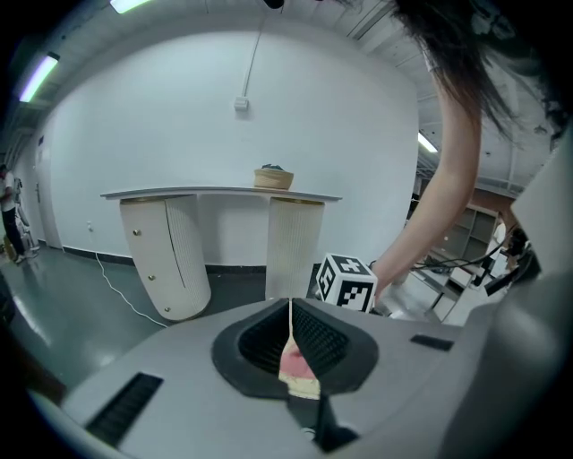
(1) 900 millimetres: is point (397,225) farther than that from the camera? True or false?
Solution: true
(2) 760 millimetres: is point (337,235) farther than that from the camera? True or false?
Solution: true
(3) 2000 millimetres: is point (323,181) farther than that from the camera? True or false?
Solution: false
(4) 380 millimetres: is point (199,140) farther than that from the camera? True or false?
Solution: true
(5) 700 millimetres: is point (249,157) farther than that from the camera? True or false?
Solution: true
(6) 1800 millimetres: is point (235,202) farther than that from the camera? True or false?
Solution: false
